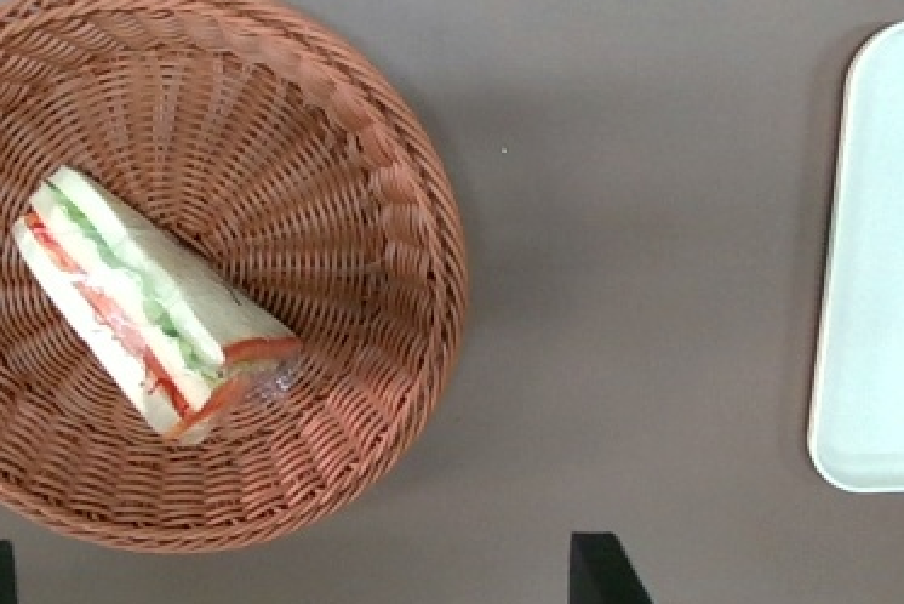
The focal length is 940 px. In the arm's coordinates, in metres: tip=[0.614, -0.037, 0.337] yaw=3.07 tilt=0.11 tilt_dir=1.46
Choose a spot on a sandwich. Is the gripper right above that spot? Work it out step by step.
Sandwich: pixel (173, 335)
Where the gripper would land: (330, 138)
Gap right in the picture ≈ -0.065 m
Gap up in the picture ≈ -0.066 m
Picture right, in the arm's axes = (cos(yaw), sin(yaw)) = (cos(3.07), sin(3.07)) = (-0.997, 0.072)
Picture up, in the arm's axes = (-sin(yaw), cos(yaw)) = (-0.072, -0.997)
Move = gap right · picture right + gap up · picture up = -0.065 · (-0.997, 0.072) + (-0.066) · (-0.072, -0.997) = (0.070, 0.061) m
Target = tip + move = (0.614, -0.037) + (0.070, 0.061) = (0.684, 0.024) m
Length of the move = √(0.070² + 0.061²) = 0.093 m
Lined up (within 0.02 m)? 0.093 ≥ 0.02, so no
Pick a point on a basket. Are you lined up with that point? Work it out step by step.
Basket: pixel (190, 93)
Where the gripper would land: (330, 138)
Gap right in the picture ≈ -0.070 m
Gap up in the picture ≈ 0.022 m
Picture right, in the arm's axes = (cos(yaw), sin(yaw)) = (cos(3.07), sin(3.07)) = (-0.997, 0.072)
Picture up, in the arm's axes = (-sin(yaw), cos(yaw)) = (-0.072, -0.997)
Move = gap right · picture right + gap up · picture up = -0.070 · (-0.997, 0.072) + 0.022 · (-0.072, -0.997) = (0.068, -0.027) m
Target = tip + move = (0.614, -0.037) + (0.068, -0.027) = (0.682, -0.064) m
Length of the move = √(0.068² + (-0.027)²) = 0.073 m
Lined up (within 0.02 m)? 0.073 ≥ 0.02, so no
